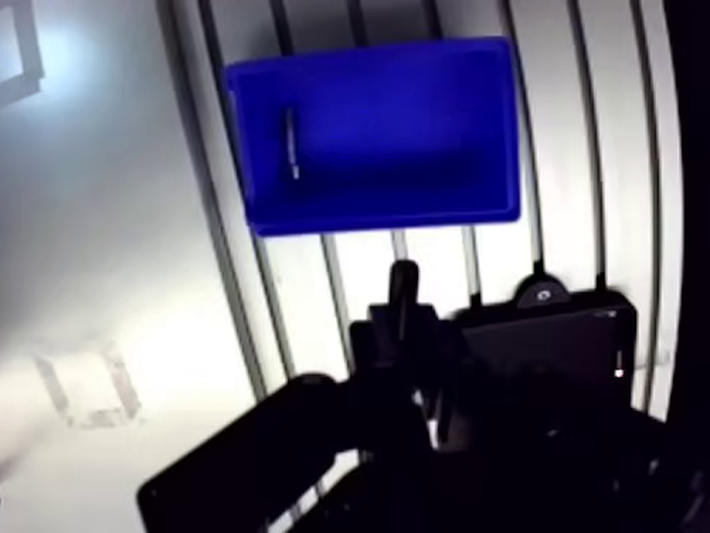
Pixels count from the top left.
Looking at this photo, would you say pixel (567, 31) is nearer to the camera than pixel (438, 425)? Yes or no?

no

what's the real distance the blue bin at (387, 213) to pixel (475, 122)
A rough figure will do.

0.10 m

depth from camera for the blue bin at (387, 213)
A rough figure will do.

0.31 m

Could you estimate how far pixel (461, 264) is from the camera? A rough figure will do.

0.39 m

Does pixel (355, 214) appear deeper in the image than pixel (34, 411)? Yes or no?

no

